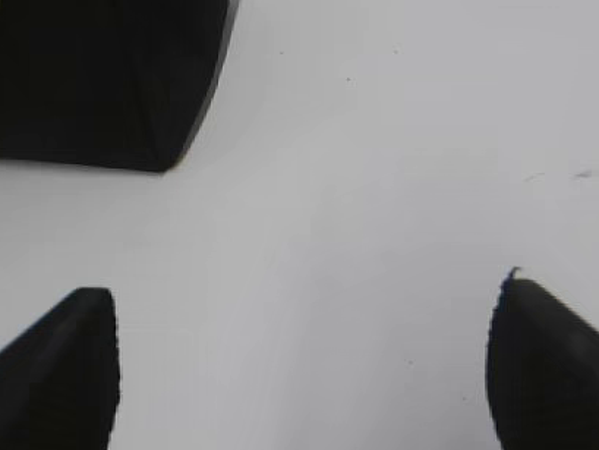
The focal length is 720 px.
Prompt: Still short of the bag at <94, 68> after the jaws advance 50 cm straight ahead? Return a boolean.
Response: False

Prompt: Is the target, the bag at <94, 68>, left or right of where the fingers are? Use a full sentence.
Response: For alignment with the bag at <94, 68>, the direction of travel is left.

